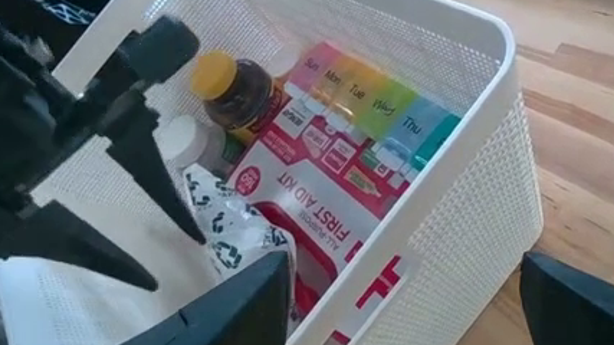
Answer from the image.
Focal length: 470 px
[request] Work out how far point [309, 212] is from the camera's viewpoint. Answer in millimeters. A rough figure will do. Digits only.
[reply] 382
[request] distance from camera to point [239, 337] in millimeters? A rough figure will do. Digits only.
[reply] 75
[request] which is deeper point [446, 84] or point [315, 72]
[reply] point [315, 72]
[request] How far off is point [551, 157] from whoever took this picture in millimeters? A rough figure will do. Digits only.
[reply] 368
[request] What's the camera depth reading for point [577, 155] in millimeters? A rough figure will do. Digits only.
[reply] 355
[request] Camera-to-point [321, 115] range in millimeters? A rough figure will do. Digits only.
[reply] 393
